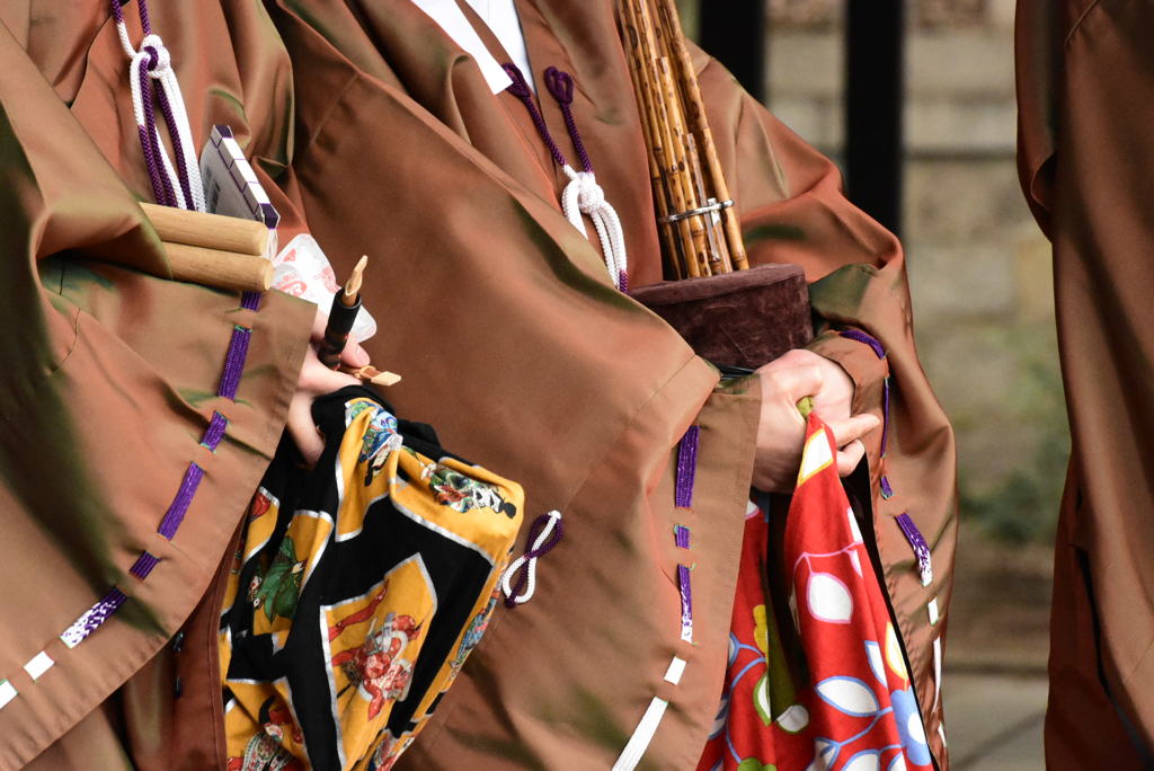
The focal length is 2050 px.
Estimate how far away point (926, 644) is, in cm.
190.6
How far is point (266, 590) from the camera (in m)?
1.542
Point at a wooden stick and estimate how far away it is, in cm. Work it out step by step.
Pixel: (207, 230)
Endpoints: (141, 207), (268, 241)
Size in the image = √((268 - 141)² + (241 - 207)²) = 131 px
Physical size ≈ 10.0 cm
Depth = focal length · physical size / size in the image = 2050 · 10.0 / 131 = 156.5 cm
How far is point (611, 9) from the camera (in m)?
2.033
